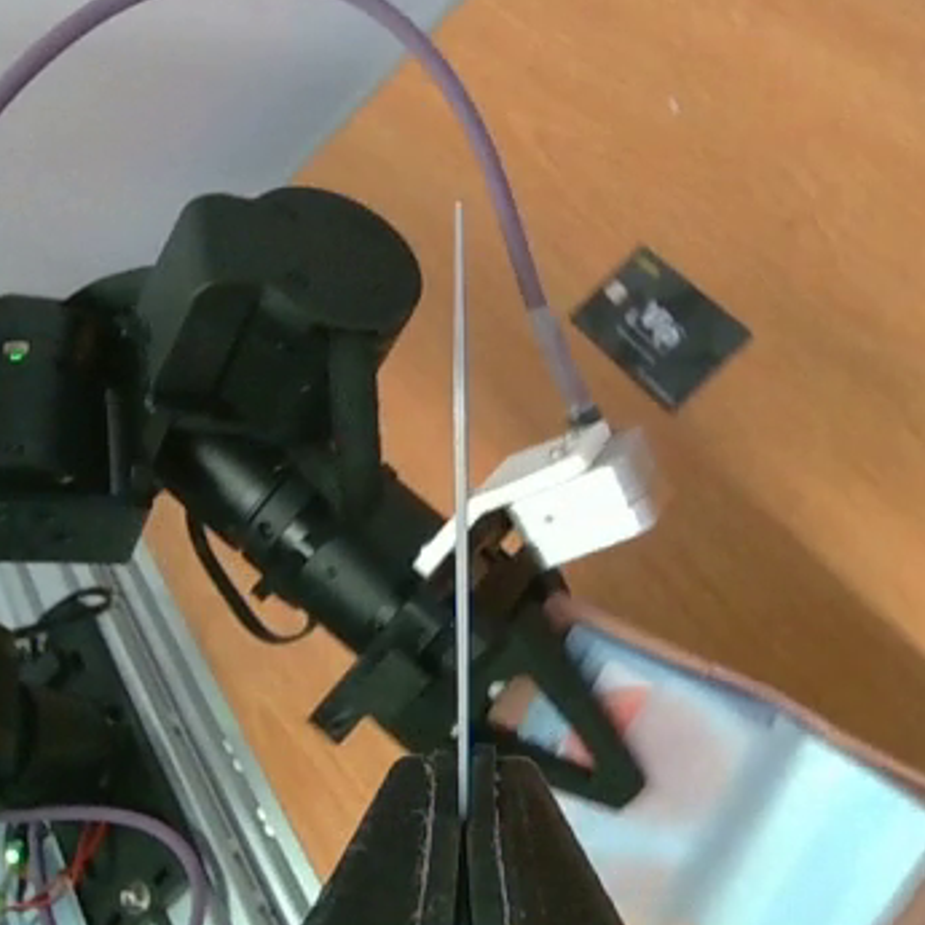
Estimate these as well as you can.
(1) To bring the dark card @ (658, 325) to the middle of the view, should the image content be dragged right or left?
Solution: Left
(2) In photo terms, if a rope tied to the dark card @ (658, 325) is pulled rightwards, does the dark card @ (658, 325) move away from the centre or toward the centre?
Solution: Away from the centre
